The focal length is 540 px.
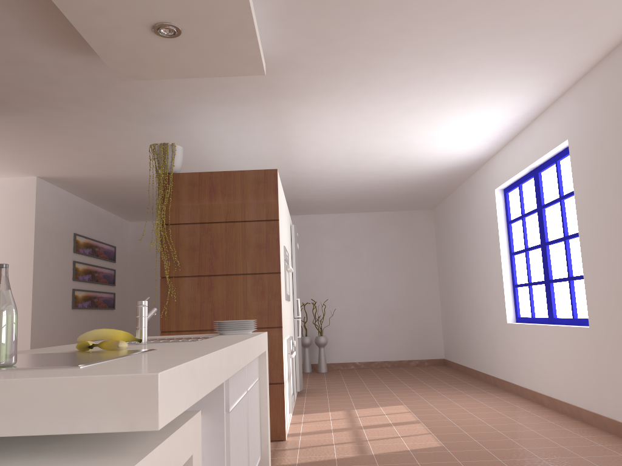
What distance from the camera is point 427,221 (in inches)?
348

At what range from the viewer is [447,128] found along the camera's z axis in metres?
4.87

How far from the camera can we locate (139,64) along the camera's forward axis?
3.12 metres

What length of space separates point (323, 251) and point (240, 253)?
480 cm

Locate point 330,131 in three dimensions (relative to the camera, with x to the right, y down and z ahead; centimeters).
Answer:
(18, -91, 484)

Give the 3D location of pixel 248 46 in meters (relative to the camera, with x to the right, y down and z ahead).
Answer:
(-0.34, -1.03, 2.96)

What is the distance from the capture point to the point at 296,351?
589 cm

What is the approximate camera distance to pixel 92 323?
285 inches

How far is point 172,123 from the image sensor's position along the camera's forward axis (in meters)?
4.47

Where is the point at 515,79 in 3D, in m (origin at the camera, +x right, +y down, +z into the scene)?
(1.47, -1.11, 3.87)

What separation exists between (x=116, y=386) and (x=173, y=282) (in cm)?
312

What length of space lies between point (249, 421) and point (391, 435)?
176 cm

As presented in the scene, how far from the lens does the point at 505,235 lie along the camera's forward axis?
5.77 meters

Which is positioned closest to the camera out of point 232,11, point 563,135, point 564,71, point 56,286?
point 232,11

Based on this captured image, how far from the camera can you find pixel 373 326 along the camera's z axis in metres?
8.60

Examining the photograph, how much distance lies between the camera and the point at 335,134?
4.91 meters

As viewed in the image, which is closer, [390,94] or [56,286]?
[390,94]

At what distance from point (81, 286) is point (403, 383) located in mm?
4253

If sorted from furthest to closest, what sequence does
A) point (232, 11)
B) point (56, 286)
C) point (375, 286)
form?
point (375, 286) > point (56, 286) > point (232, 11)

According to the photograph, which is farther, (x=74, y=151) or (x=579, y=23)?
(x=74, y=151)

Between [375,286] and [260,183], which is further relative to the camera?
[375,286]

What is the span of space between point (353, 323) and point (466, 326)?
201 cm

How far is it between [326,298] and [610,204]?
5.51 metres
